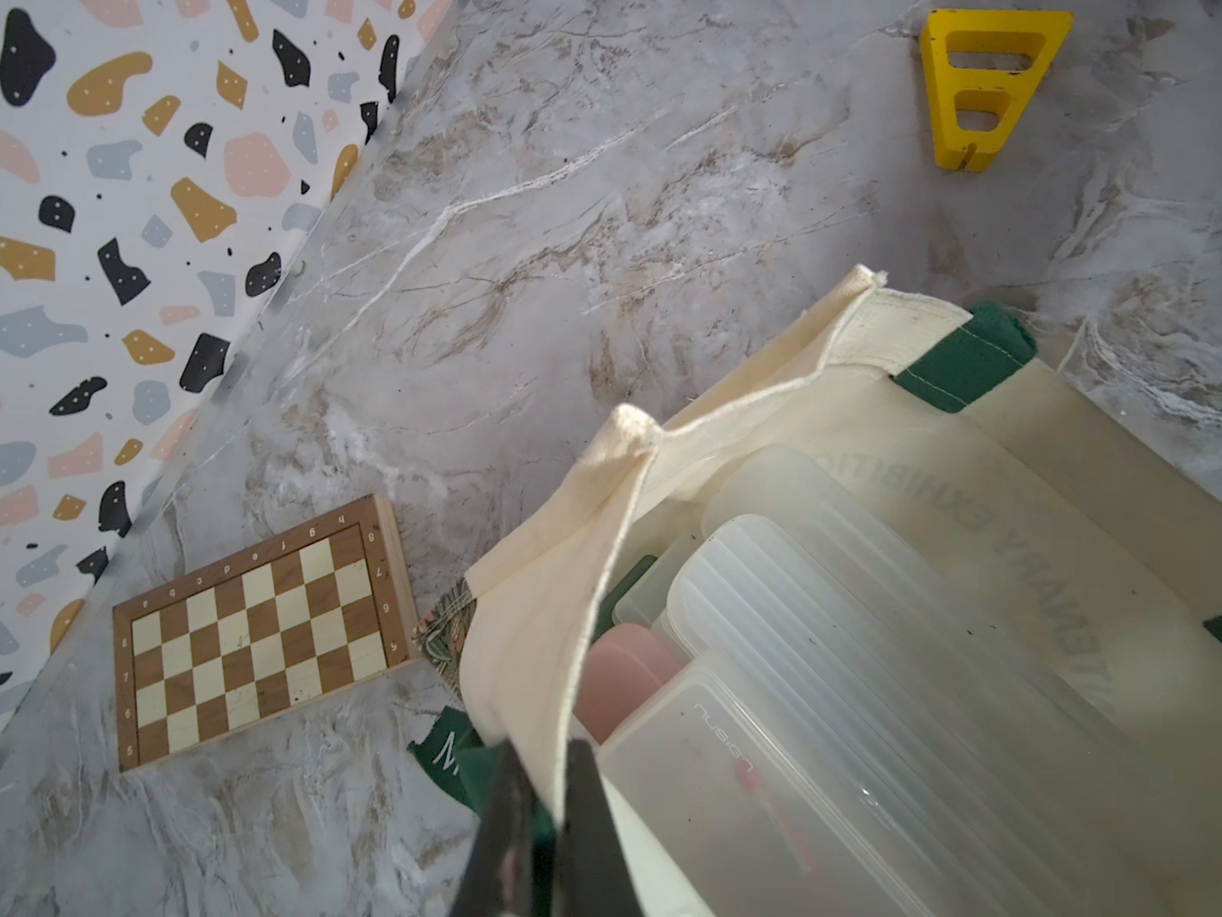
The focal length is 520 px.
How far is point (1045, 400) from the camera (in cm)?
20.9
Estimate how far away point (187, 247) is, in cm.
44.3
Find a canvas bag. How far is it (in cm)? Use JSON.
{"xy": [1126, 575], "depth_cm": 20.7}
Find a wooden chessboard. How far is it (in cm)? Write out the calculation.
Pixel: (291, 619)
Endpoints: (116, 689), (404, 572)
Span in pixels = √((404 − 116)² + (689 − 572)²) = 311 px
Physical span ≈ 23.7 cm
Depth = focal length × physical span ÷ span in pixels = 520 × 23.7 ÷ 311 = 39.6 cm
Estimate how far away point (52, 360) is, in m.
0.391
